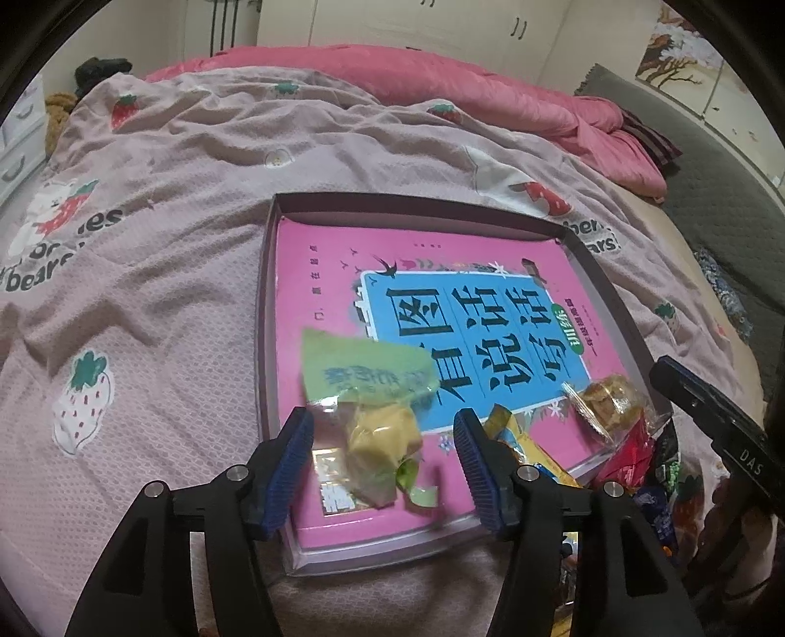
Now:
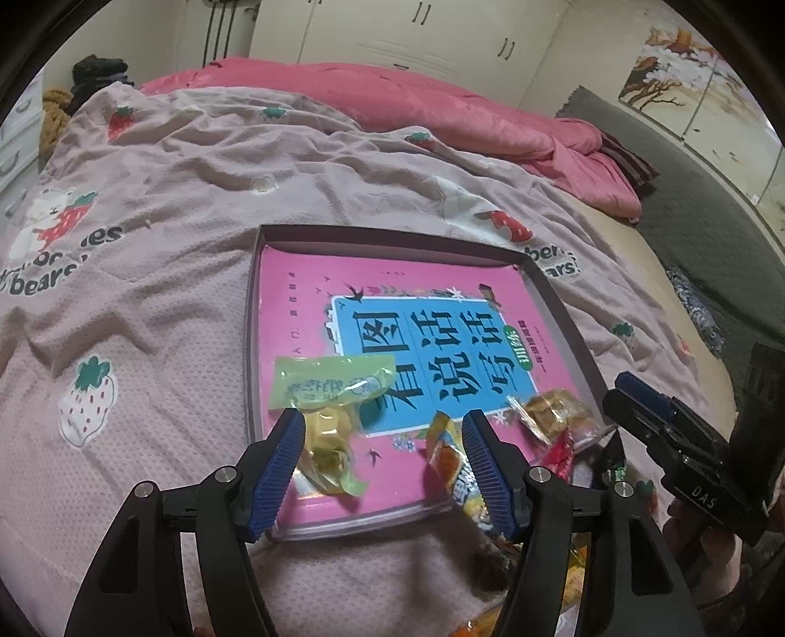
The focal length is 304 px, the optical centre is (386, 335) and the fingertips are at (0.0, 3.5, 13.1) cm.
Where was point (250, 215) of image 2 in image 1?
[263, 188]
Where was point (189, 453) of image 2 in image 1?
[192, 462]
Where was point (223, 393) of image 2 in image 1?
[233, 388]
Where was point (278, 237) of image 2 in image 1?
[296, 207]
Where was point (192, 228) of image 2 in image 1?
[198, 204]
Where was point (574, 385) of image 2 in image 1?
[626, 370]
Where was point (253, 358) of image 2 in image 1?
[268, 345]
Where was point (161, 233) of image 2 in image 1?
[164, 212]
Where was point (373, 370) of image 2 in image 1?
[412, 356]
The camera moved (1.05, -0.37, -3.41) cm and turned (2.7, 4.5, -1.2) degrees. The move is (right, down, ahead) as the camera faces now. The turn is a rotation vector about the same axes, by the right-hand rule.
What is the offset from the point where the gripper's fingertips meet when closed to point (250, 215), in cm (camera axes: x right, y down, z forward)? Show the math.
In image 1: (263, 188)
Lens distortion: too large to triangulate
Depth ≈ 25.6 cm
Right of the camera ≈ -13.2 cm
Down from the camera ≈ -11.6 cm
From the fingertips = (right, down, depth) − fingertips = (-13.2, -11.6, 25.6) − (0.0, 3.5, 13.1) = (-13.2, -15.1, 12.5) cm
Between the fingers? no
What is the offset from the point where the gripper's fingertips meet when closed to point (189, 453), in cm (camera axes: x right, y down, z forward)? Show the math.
In image 1: (192, 462)
Lens distortion: too large to triangulate
Depth ≈ 13.8 cm
Right of the camera ≈ -11.3 cm
Down from the camera ≈ 6.7 cm
From the fingertips = (right, down, depth) − fingertips = (-11.3, 6.7, 13.8) − (0.0, 3.5, 13.1) = (-11.3, 3.2, 0.7) cm
Between the fingers? no
